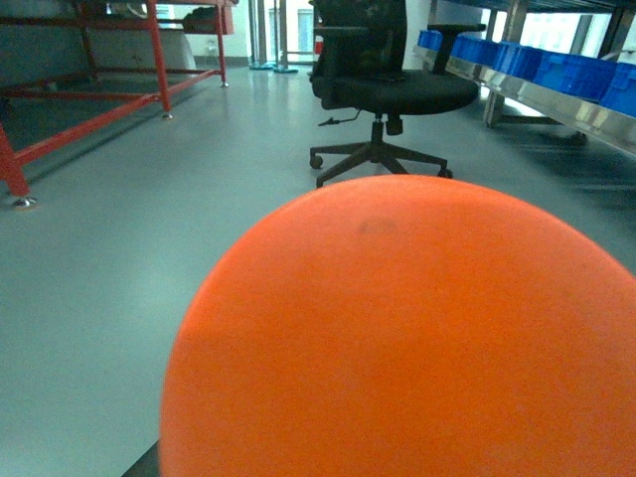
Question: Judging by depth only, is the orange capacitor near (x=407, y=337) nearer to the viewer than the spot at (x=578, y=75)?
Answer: yes

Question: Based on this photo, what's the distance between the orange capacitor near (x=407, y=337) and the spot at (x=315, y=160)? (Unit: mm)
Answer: 1872 mm

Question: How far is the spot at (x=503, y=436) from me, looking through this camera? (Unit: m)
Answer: 0.063 m

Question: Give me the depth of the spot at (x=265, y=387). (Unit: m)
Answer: 0.069 m

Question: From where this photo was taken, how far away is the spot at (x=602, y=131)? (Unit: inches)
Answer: 55.1 in

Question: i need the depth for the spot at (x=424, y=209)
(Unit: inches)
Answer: 3.4 in

